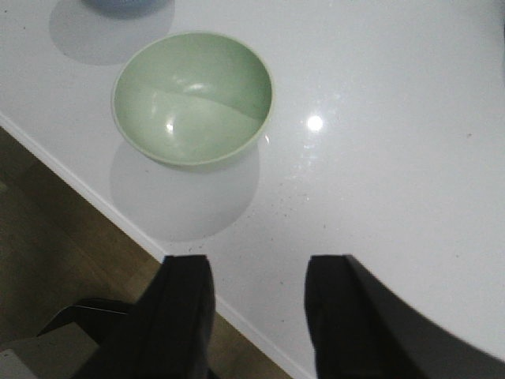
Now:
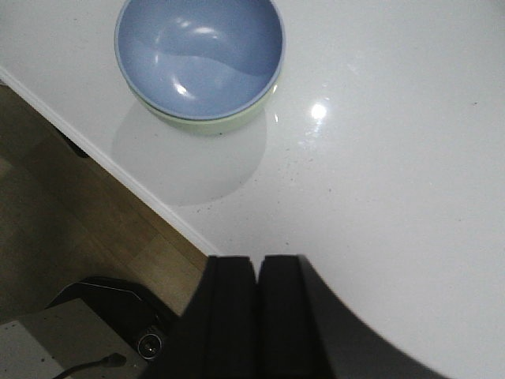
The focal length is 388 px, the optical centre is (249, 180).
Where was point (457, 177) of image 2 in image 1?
[452, 211]
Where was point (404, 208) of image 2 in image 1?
[399, 244]
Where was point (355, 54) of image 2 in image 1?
[347, 86]
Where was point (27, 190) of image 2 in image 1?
[21, 211]
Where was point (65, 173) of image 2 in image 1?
[60, 193]
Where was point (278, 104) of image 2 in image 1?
[271, 138]
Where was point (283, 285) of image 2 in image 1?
on the gripper
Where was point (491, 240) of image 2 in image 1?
[488, 276]
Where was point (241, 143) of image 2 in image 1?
[234, 178]
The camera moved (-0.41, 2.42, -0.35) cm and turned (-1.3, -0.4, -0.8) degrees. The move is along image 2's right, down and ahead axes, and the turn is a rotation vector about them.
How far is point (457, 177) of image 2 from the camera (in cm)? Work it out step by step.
Same point in image 1: (452, 211)
Lens distortion: small
With the camera's turn undone = (452, 211) rotated by (1.3, 0.4, 0.8) degrees = (455, 205)
Parallax in y = 205 − 177 = 28 px
Pixels from centre = 205 − 180 = 25 px
Depth = (focal length × move down − pixels from centre × move ahead) ÷ parallax = (388 × 2.42 − 25 × (-0.35)) ÷ 28 = (938.96 − (-8.75)) ÷ 28 = 947.71 ÷ 28 = 33.8 cm
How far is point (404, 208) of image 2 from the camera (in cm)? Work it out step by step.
Same point in image 1: (399, 244)
Lens distortion: small
With the camera's turn undone = (399, 244) rotated by (1.3, 0.4, 0.8) degrees = (401, 237)
Parallax in y = 237 − 208 = 29 px
Pixels from centre = 237 − 180 = 57 px
Depth = (focal length × move down − pixels from centre × move ahead) ÷ parallax = (388 × 2.42 − 57 × (-0.35)) ÷ 29 = (938.96 − (-19.95)) ÷ 29 = 958.91 ÷ 29 = 33.1 cm
